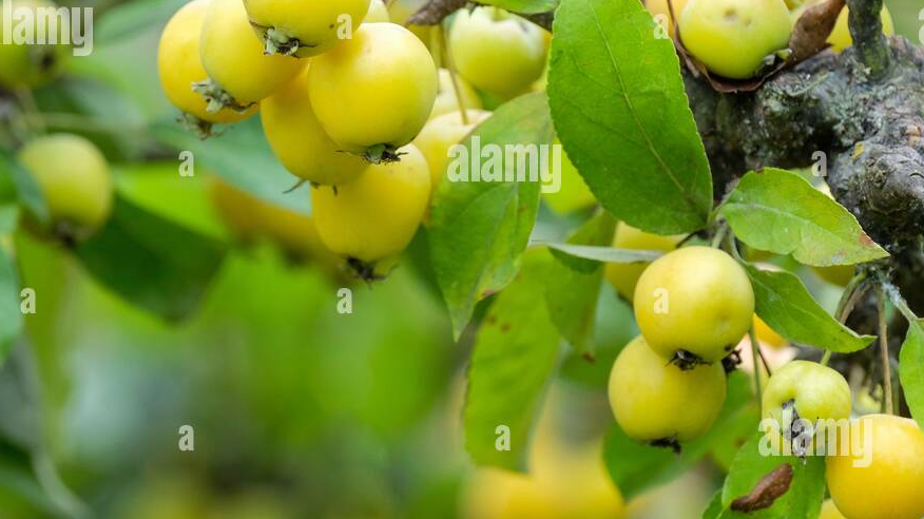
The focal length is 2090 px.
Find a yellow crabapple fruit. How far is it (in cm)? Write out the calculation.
Pixel: (374, 89)
Endpoints: (340, 145), (408, 32)
Size in the image = sqrt((408 - 340)^2 + (145 - 32)^2) = 132 px
Real size ≈ 2.3 cm
Distance from the camera = focal length * real size / size in the image = 2090 * 2.3 / 132 = 36.4 cm
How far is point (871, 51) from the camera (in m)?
0.392
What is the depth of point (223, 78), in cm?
37.0
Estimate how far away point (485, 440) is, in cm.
44.6
